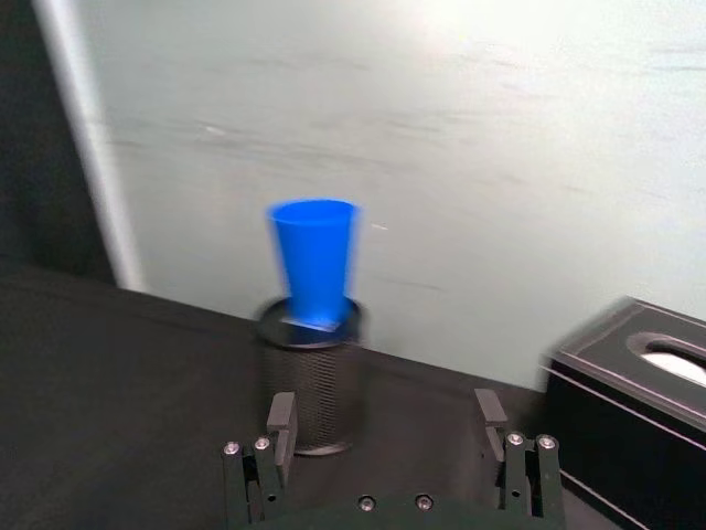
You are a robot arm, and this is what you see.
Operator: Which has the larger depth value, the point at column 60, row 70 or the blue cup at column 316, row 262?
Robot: the point at column 60, row 70
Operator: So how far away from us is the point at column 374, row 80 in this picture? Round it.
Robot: approximately 24 inches
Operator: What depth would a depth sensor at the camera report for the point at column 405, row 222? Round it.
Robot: approximately 26 inches
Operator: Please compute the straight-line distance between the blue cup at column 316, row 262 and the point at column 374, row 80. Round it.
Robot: approximately 16 inches
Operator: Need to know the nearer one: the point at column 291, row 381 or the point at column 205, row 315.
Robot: the point at column 291, row 381
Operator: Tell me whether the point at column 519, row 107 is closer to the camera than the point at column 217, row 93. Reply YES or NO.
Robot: YES
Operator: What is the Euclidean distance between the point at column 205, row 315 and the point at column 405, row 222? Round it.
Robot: approximately 13 inches
